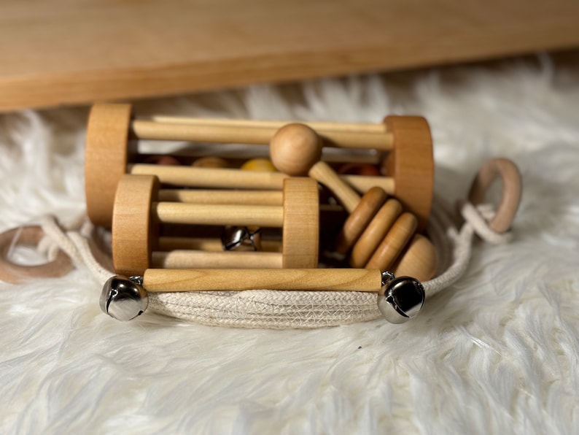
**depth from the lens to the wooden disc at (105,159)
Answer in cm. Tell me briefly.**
42.8 cm from the camera.

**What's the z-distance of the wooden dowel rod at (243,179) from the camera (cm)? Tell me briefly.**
Roughly 43.7 cm from the viewpoint.

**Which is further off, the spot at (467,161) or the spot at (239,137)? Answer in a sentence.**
The spot at (467,161) is the farther one.

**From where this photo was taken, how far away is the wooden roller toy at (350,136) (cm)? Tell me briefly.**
44.5 cm.

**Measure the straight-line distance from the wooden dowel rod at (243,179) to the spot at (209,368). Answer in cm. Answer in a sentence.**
It comes to 9.9 cm.

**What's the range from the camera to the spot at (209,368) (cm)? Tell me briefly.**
Estimated at 38.0 cm.

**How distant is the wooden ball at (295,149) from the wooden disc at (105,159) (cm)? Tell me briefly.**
approx 8.9 cm

